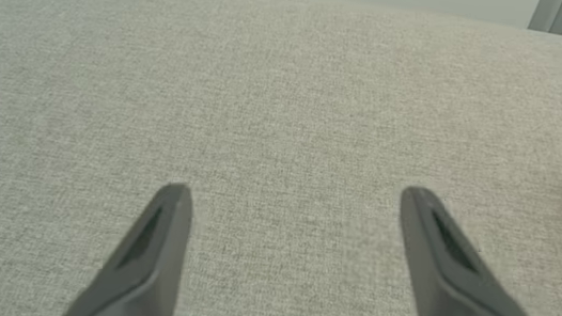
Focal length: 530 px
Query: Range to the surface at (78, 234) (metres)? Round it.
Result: Approximately 0.21 metres
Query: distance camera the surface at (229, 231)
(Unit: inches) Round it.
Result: Approximately 9 inches
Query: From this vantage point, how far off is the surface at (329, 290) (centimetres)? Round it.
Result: Approximately 20 centimetres
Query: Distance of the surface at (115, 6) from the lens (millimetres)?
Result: Approximately 377 millimetres
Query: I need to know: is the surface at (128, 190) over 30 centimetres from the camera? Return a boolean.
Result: False
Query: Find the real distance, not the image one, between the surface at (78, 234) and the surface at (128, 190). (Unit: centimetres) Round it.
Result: Approximately 3 centimetres
